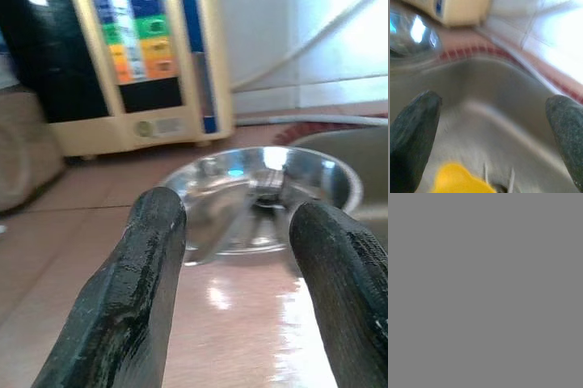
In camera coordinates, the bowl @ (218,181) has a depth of 31 cm.
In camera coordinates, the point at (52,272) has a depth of 26 cm.
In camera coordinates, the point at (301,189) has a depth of 29 cm.
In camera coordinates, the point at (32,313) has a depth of 22 cm.
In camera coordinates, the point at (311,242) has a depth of 9 cm.
